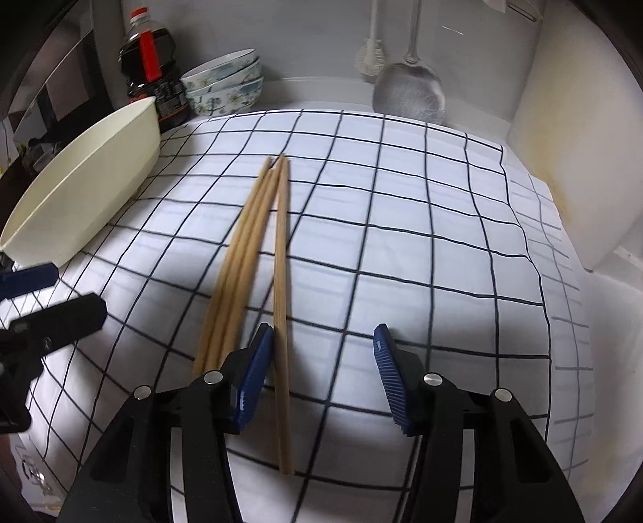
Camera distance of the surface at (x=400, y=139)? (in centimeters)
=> 21.7 cm.
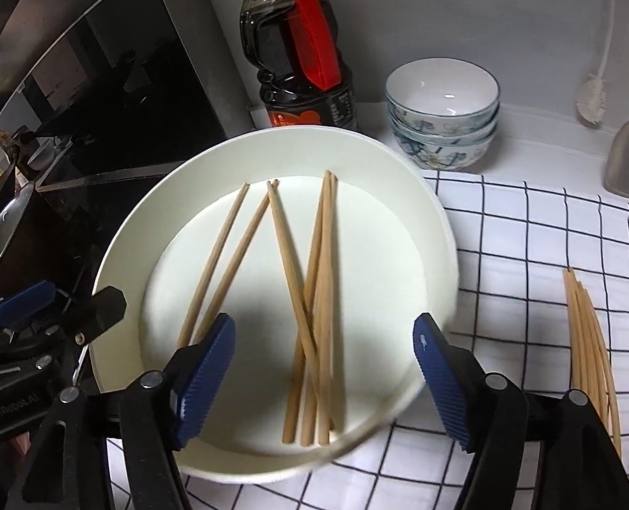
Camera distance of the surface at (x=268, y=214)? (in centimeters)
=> 28.6 cm.
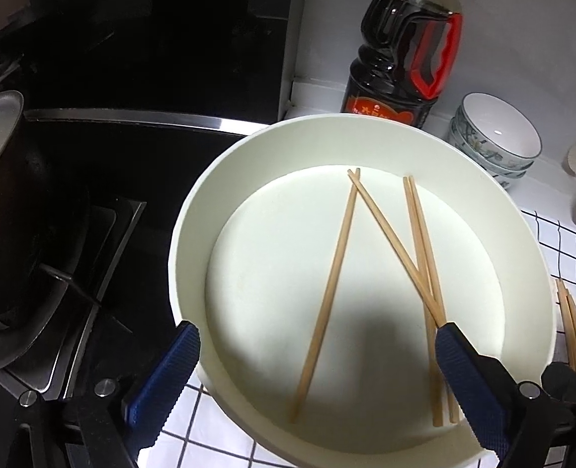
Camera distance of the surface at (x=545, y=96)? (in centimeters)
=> 28.2 cm.
